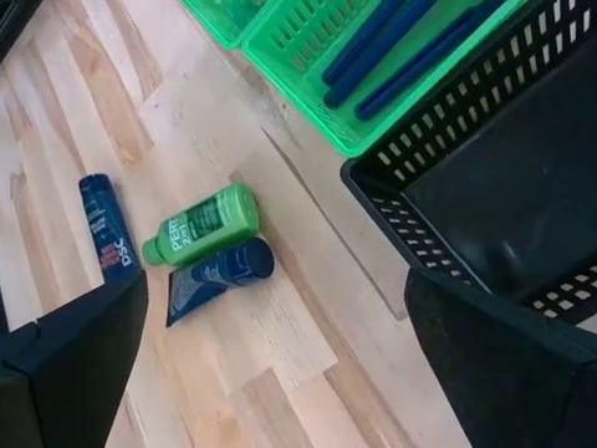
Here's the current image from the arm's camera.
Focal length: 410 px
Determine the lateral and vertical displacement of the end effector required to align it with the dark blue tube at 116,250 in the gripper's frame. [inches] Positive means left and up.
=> [4.9, -3.7]
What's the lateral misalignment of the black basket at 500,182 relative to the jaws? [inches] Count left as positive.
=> -4.9
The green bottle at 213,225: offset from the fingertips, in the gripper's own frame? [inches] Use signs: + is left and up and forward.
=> [1.3, -1.8, 6.7]
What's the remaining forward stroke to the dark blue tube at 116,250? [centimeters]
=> 22.9
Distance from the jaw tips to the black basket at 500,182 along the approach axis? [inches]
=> 4.4
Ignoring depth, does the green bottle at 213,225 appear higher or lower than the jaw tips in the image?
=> Higher
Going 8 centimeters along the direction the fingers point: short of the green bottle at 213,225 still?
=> Yes
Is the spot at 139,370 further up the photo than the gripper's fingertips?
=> No
